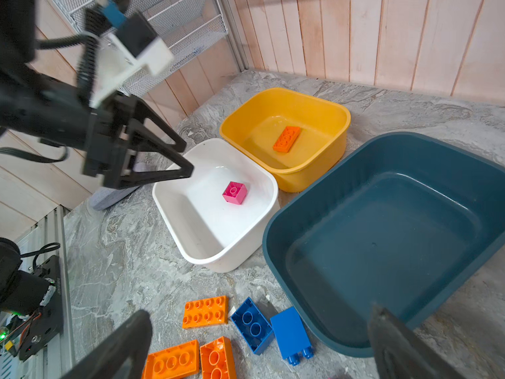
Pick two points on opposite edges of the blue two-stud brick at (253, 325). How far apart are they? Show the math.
True size ≈ 3.3 cm
Endpoints: (241, 334), (265, 318)
Size in the image = sqrt((265 - 241)^2 + (334 - 318)^2) = 29 px
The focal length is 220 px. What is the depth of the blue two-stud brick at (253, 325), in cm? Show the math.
Distance from the camera = focal length * true size / size in the image = 220 * 3.3 / 29 = 25.0 cm
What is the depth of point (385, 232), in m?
0.28
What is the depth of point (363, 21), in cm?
45.0
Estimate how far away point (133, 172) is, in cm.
22.8
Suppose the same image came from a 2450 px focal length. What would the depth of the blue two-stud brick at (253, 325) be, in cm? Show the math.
Distance from the camera = focal length * true size / size in the image = 2450 * 3.3 / 29 = 278.8 cm
